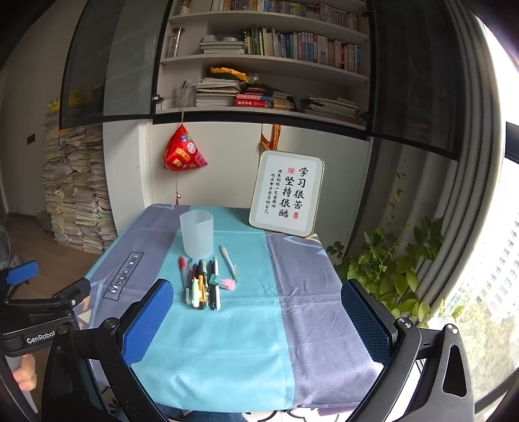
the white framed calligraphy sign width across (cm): 19.4
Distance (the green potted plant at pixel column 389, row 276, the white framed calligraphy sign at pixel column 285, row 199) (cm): 46.1
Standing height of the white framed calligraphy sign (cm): 20.7
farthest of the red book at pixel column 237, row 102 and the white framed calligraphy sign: red book
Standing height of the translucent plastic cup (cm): 9.4
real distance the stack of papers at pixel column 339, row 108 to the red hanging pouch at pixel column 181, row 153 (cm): 79.6
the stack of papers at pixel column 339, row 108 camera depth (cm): 84.7
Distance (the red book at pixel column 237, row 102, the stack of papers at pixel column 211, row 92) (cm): 14.4
